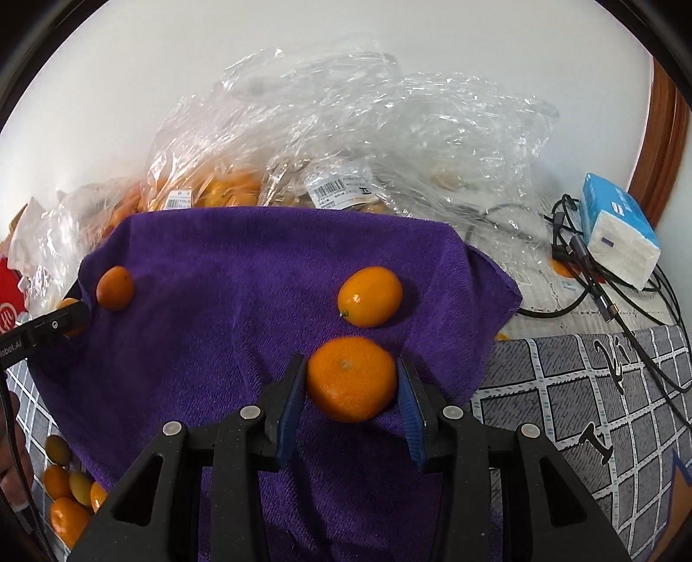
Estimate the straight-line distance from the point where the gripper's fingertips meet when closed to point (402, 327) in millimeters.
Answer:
37

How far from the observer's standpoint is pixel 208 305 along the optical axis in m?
0.165

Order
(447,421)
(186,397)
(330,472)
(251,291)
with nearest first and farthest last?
(447,421) → (330,472) → (186,397) → (251,291)

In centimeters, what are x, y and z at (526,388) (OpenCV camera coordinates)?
(9.7, 5.2, 11.8)

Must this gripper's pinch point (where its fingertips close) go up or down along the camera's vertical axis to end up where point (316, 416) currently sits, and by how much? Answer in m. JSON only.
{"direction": "down", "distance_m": 0.022}

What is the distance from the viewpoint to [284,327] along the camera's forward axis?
0.152m

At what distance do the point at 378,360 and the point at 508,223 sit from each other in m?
0.185

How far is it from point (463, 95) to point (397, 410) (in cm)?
23.4

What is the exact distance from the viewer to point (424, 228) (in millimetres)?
157

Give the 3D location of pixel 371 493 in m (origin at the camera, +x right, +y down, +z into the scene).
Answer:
(0.009, 0.086, 0.091)

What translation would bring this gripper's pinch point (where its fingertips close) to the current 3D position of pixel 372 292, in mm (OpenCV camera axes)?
(9, -38, 5)

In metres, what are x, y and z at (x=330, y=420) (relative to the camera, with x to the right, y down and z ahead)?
(-0.010, 0.060, 0.116)

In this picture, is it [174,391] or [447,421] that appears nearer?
[447,421]

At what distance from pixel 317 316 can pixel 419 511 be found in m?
0.119

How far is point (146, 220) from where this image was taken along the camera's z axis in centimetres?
20.3

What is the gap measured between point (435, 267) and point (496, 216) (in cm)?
11.2

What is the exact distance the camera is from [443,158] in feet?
0.676

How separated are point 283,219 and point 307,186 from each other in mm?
39

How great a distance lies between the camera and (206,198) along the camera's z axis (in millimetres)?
217

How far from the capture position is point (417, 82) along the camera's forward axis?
172mm

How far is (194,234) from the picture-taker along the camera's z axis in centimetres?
19.7

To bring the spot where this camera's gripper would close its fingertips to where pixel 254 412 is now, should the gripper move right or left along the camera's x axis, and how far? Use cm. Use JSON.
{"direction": "left", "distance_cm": 3.2}

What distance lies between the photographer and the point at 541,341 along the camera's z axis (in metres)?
0.133

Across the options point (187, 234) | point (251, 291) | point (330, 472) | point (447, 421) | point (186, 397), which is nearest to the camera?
point (447, 421)

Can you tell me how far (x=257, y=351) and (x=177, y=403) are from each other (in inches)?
2.38

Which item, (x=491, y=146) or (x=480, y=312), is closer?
(x=480, y=312)
